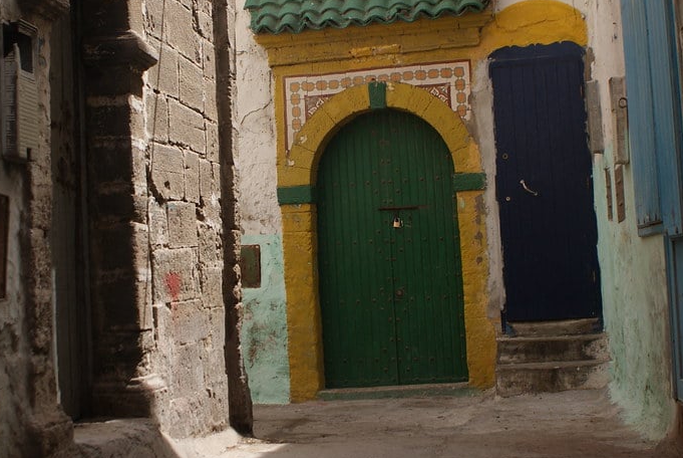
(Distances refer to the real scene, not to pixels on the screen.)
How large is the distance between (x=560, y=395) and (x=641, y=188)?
272 cm

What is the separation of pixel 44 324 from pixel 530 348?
568cm

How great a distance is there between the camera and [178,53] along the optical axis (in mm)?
5992

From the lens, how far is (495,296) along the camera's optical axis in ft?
32.2

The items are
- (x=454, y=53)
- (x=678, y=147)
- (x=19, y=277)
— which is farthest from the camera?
(x=454, y=53)

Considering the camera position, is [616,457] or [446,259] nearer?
[616,457]

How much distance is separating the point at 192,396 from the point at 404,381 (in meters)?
4.58

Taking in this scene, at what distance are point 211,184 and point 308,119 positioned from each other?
12.8ft

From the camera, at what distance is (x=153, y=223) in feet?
18.0

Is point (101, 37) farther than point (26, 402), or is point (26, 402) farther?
point (101, 37)

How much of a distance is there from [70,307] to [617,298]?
439 cm

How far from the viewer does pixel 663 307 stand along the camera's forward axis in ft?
19.1

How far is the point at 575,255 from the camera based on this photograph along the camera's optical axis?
380 inches

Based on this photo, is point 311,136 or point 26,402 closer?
point 26,402

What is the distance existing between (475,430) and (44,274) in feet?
12.6

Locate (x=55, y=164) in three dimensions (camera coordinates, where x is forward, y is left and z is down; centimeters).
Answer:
(504, 134, -30)

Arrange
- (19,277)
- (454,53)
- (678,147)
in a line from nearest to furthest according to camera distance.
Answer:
(19,277)
(678,147)
(454,53)

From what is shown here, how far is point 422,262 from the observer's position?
10.2 meters

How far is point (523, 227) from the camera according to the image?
9760mm

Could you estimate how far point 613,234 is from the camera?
809cm

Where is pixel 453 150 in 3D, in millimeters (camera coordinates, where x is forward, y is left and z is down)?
(9895, -1038, -728)

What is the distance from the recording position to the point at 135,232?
5.21 m

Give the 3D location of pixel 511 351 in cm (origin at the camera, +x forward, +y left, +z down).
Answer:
(910, -144, 103)
